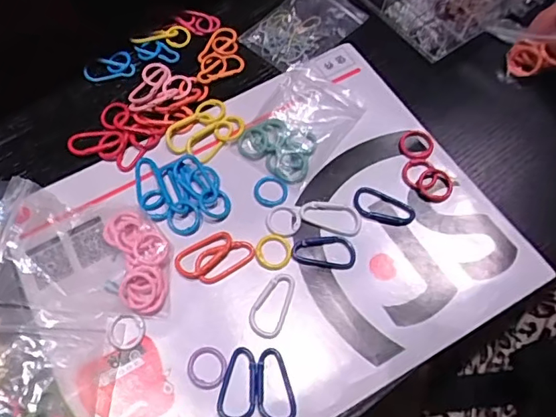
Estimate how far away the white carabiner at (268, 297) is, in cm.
36.3
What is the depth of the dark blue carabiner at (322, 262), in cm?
38.1
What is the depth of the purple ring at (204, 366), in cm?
34.6
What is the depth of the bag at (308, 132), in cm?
42.8
